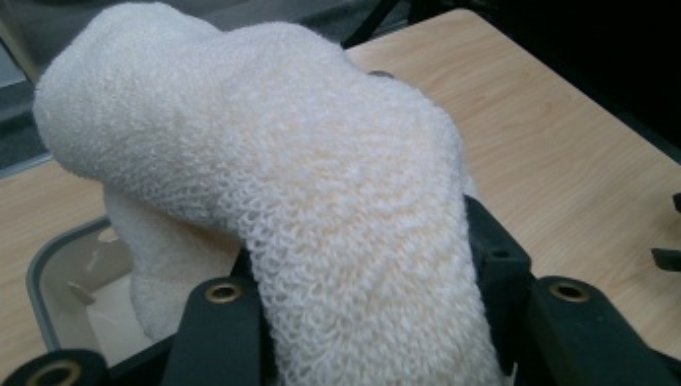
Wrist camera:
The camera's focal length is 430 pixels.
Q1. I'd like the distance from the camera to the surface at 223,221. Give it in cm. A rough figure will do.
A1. 8 cm or so.

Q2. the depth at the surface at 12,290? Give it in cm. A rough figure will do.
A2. 40 cm or so.

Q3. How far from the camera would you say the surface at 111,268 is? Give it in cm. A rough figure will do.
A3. Close to 39 cm.

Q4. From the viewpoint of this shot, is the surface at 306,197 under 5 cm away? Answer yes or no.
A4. No

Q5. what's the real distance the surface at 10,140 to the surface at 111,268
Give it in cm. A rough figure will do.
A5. 115 cm

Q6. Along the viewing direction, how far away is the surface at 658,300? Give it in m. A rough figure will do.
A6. Close to 0.46 m.

